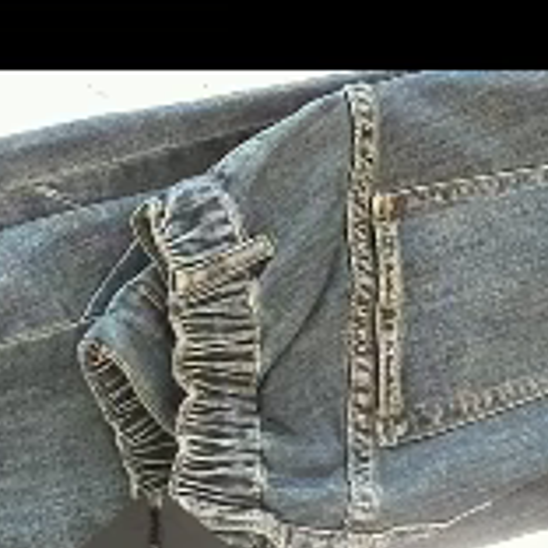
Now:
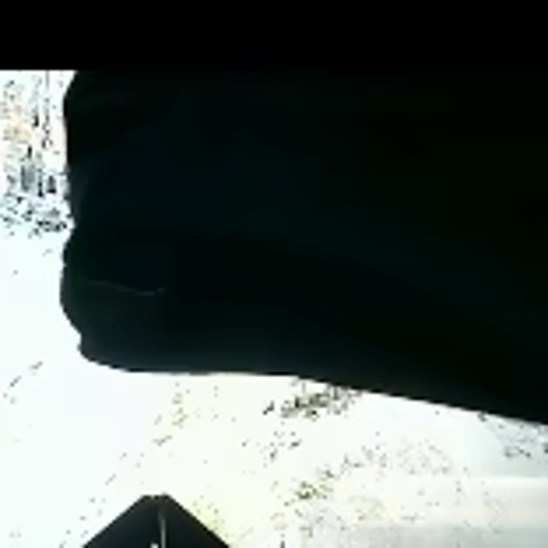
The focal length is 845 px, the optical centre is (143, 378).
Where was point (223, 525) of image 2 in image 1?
out of view
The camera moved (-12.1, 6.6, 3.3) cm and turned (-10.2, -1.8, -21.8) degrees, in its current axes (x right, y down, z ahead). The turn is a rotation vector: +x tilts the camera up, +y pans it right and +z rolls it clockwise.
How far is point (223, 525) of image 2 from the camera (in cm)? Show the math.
Match in image 1: out of view, so can't triangulate
Depth by eye ~ 41.9 cm
